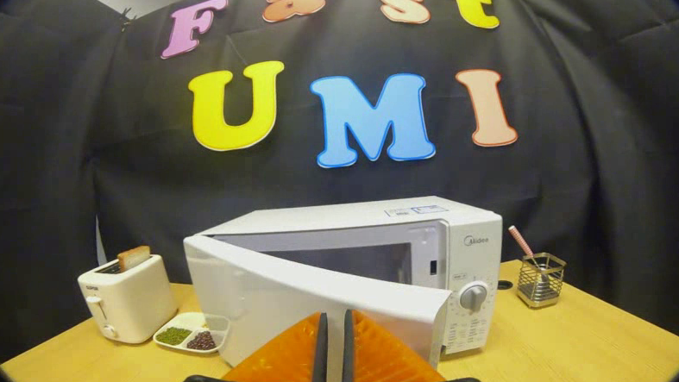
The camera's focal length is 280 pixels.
* **the point at (154, 123) camera distance:** 769 millimeters
* **the point at (282, 56) z-depth:** 779 millimeters
* **line length the point at (154, 123) to the point at (376, 180):** 750 millimeters
